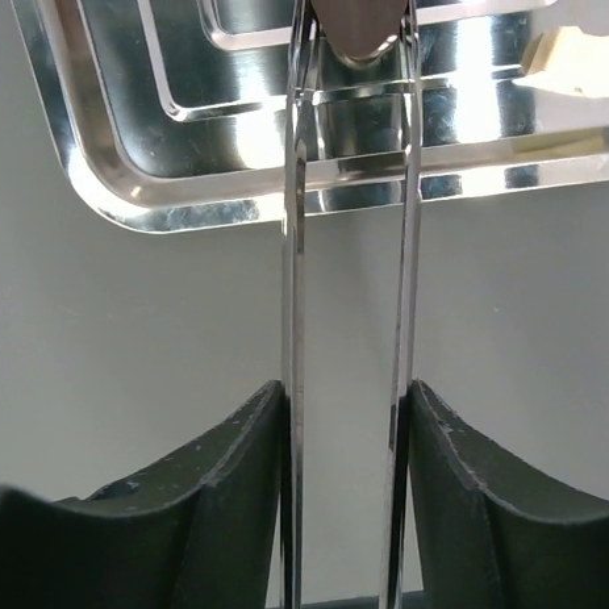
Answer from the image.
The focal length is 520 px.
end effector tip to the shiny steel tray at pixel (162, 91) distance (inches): 5.4
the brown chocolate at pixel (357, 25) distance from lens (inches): 6.6
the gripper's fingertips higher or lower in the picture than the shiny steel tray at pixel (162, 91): lower
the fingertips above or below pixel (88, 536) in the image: above
